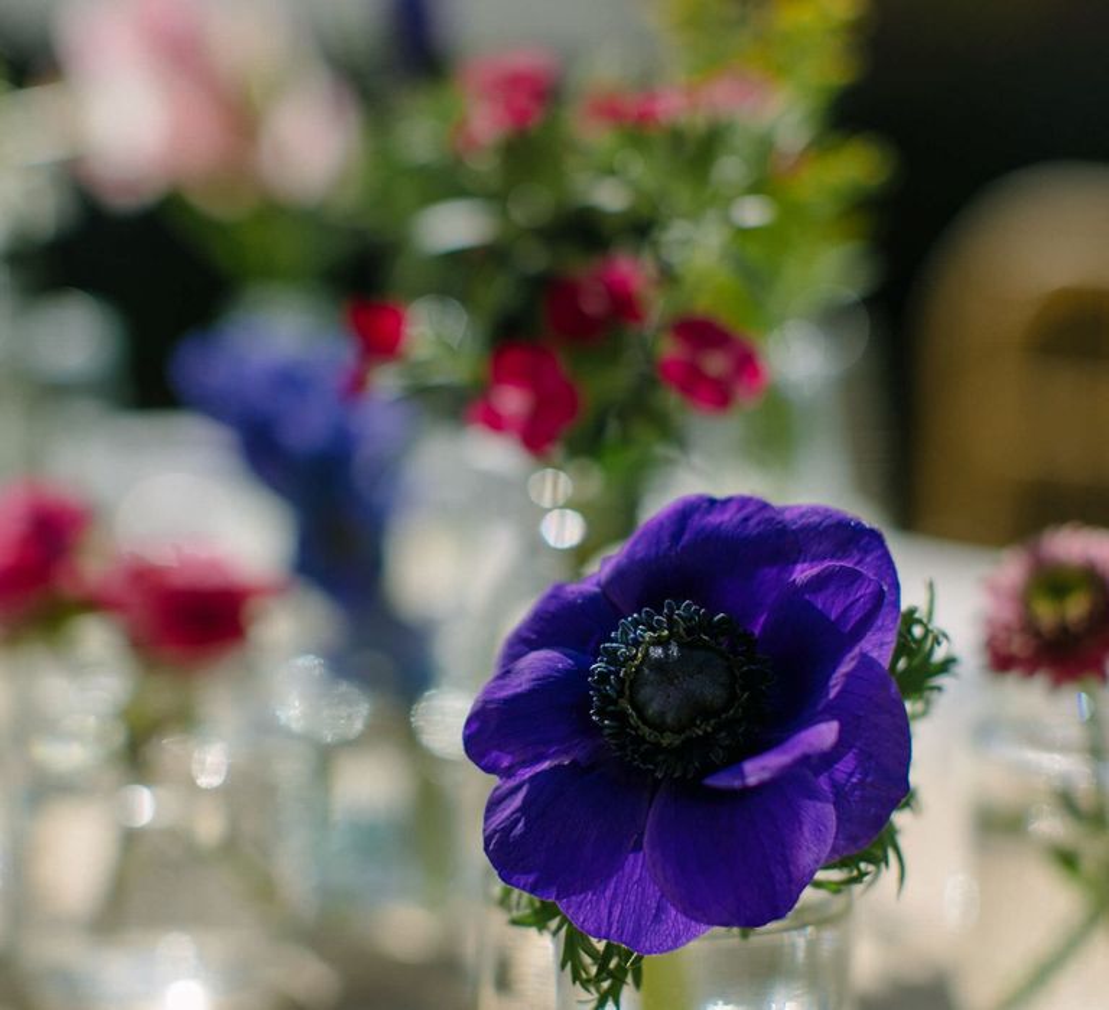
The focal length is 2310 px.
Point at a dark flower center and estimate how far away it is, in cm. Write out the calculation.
Pixel: (679, 690)
Edge pixels: (591, 670), (763, 710)
Span in pixels = sqrt((763 - 591)^2 + (710 - 670)^2) = 177 px
Physical span ≈ 2.9 cm
Distance from the camera = focal length * physical span / span in pixels = 2310 * 2.9 / 177 = 37.8 cm
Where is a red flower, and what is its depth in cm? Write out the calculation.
Pixel: (182, 606)
Edge pixels: (100, 595), (246, 615)
Span in pixels = sqrt((246 - 100)^2 + (615 - 595)^2) = 147 px
Physical span ≈ 3.6 cm
Distance from the camera = focal length * physical span / span in pixels = 2310 * 3.6 / 147 = 56.6 cm
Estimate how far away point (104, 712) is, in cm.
56.4
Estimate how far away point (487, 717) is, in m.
0.38
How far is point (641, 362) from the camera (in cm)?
52.4
